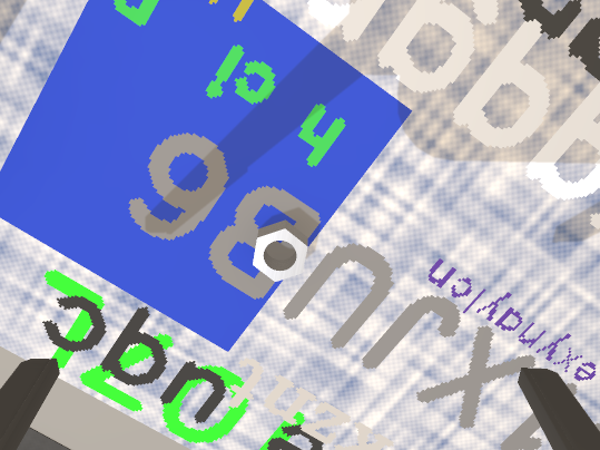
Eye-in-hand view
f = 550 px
1. Quick sanity check: the nut at column 279, row 265 more than 0.2 meters out from the camera?
no
2. Find how much deeper point column 256, row 284 is than point column 261, row 43 in this image. A rough figure will do. Answer in a sentence.
It's 0.02 meters deeper.
3. Point column 326, row 19 vs point column 509, row 413: is the first one farther from the camera?
no
4. What's the distance from my viewpoint to point column 42, row 302? A rough figure will do. Tell me briefly.
Depth: 0.15 meters.
5. Looking at this photo, what's the depth of point column 204, row 340? A rough figure will do. Tell me briefly.
About 0.15 meters.
6. distance camera point column 547, row 271
A rough figure will do. Tell me briefly.
Approximately 0.15 meters.
7. Give me the direct distance from point column 547, row 271 to the nut at column 279, row 265. A rough figure will do. Answer in a sentence.
My estimate is 0.07 meters.
